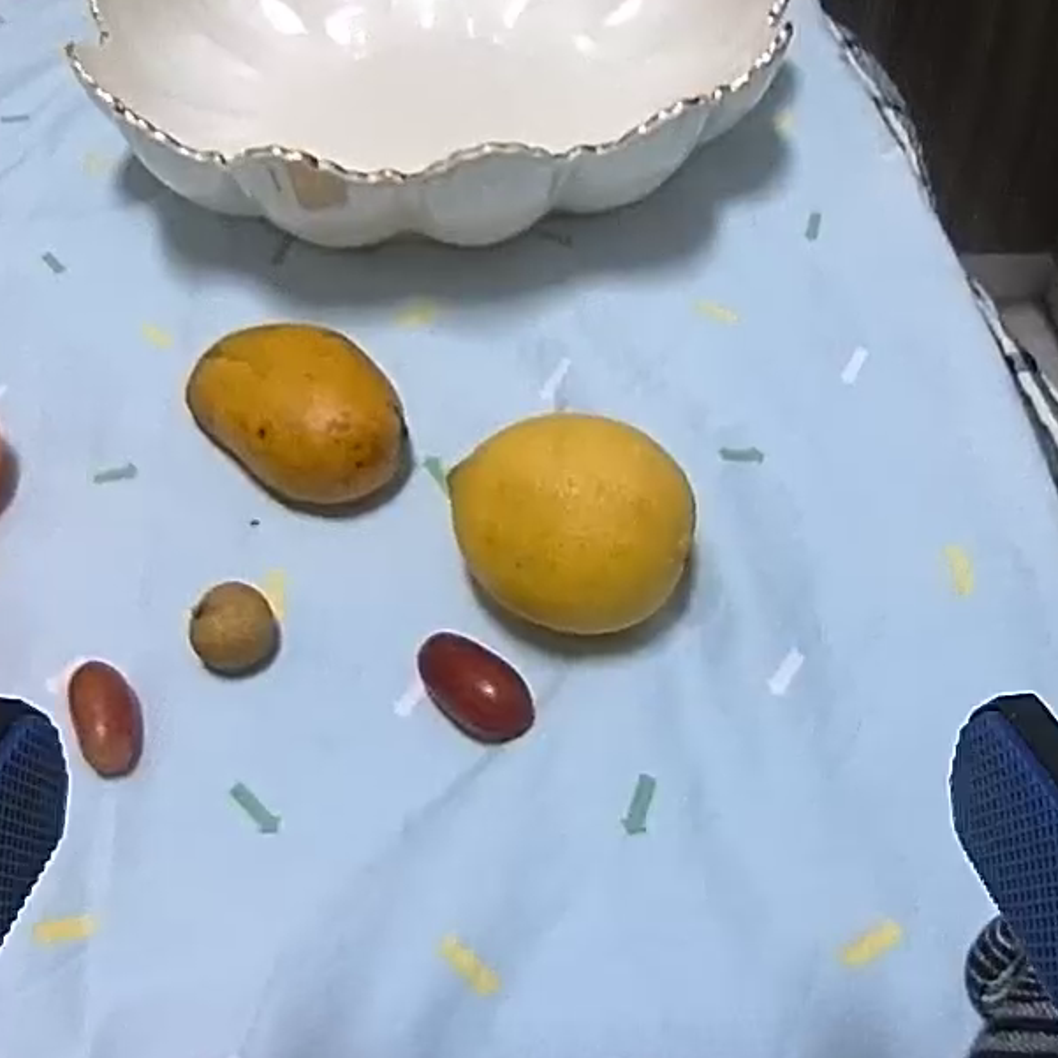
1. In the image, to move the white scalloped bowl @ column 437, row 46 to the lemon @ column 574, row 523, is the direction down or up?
down
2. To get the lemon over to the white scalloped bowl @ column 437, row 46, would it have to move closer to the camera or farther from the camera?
farther
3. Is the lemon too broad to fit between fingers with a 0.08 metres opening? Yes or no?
No
